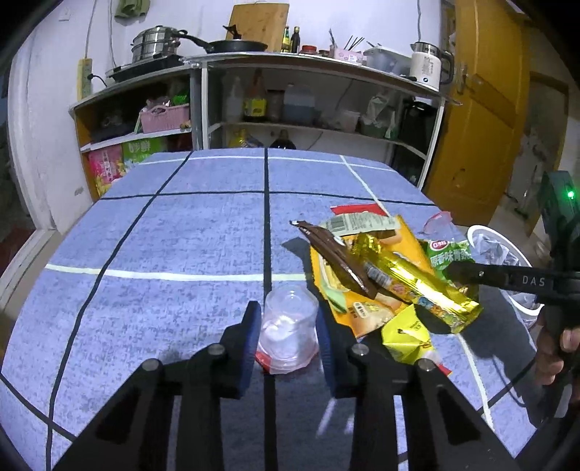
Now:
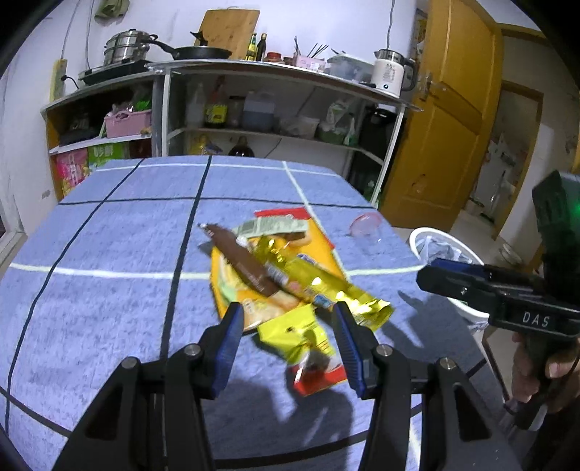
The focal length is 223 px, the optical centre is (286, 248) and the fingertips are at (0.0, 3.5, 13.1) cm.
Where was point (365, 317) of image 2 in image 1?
[460, 317]
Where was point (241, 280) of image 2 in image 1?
[340, 282]
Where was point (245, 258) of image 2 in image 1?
[347, 258]
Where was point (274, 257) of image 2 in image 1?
[375, 256]
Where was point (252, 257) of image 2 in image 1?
[350, 256]
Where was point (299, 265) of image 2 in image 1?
[401, 265]
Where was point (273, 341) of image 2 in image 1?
[394, 344]
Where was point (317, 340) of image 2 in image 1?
[424, 341]
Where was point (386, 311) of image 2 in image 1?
[476, 312]
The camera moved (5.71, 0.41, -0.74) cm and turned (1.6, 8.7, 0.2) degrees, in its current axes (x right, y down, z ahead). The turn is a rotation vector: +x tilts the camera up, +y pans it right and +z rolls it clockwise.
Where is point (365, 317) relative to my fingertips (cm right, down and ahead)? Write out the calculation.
In image 1: (460, 317)
Lens distortion: too large to triangulate
Depth ≈ 15.6 cm
Right of the camera ≈ 6.0 cm
Down from the camera ≈ 5.2 cm
Offset = (right, down, depth) − fingertips = (6.0, 5.2, 15.6) − (0.0, 3.5, 13.1) = (6.0, 1.7, 2.5) cm
Would closing now pinch that exact spot? no
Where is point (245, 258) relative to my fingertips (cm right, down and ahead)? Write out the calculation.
In image 1: (347, 258)
Lens distortion: small
With the camera's turn undone = (347, 258) rotated by (-1.6, -8.7, -0.2) degrees = (312, 264)
Shift in x = 312 − 245 = 67 px
Pixels from centre = 312 − 286 = 26 px
Depth = (focal length × move right − pixels from centre × move ahead) ÷ shift = (223 × 5.71 − 26 × (-0.74)) ÷ 67 = (1273.33 − (-19.24)) ÷ 67 = 1292.57 ÷ 67 = 19.3 cm
Right of the camera = (x − centre x) × depth ÷ focal length = (245 − 286) × 19.3 ÷ 223 = -3.5 cm
Down from the camera = (y − centre y) × depth ÷ focal length = (258 − 248) × 19.3 ÷ 223 = 0.9 cm
Offset = (right, down, depth) − fingertips = (-3.5, 0.9, 19.3) − (0.0, 3.5, 13.1) = (-3.5, -2.6, 6.2) cm
Would closing now pinch that exact spot? no
